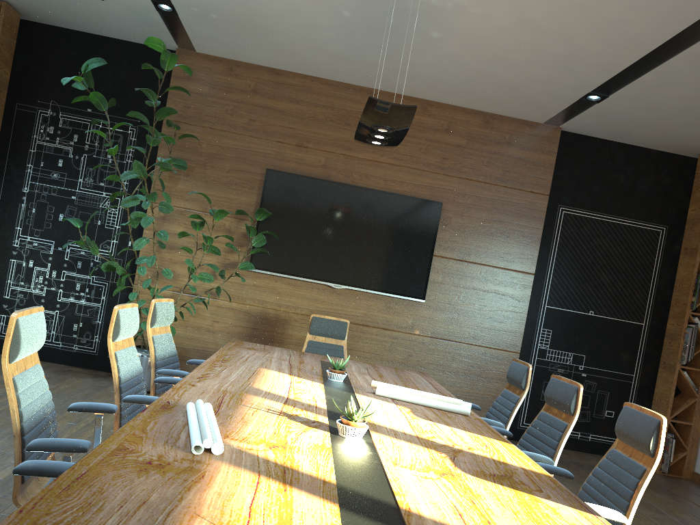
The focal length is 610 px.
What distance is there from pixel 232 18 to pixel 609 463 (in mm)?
4892

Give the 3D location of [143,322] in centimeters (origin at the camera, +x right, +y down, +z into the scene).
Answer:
(-207, 33, 608)

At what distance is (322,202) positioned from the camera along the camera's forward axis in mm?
6804

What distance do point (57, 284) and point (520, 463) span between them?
19.0ft

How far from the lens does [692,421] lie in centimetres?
684

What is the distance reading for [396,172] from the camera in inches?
273

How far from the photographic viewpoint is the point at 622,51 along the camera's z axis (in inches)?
192

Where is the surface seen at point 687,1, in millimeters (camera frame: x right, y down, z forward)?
(2231, -1915, 4006)

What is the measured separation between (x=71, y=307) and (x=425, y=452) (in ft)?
17.8

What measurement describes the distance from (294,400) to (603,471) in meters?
1.66

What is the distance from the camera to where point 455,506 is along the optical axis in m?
2.02

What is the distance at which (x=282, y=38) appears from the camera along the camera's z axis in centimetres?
591

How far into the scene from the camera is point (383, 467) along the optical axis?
7.63 ft

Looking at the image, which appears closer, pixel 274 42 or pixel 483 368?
pixel 274 42

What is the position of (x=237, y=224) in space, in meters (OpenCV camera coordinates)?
(-1.27, -0.74, 6.82)

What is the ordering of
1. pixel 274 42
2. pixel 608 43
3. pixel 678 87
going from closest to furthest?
pixel 608 43, pixel 678 87, pixel 274 42

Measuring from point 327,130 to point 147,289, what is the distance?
269cm

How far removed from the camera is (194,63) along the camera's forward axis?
675cm

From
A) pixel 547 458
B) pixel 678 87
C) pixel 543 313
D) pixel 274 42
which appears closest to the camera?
pixel 547 458

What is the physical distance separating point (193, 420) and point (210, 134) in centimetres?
505

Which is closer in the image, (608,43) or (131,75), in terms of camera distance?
(608,43)

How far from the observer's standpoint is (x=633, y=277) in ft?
23.7
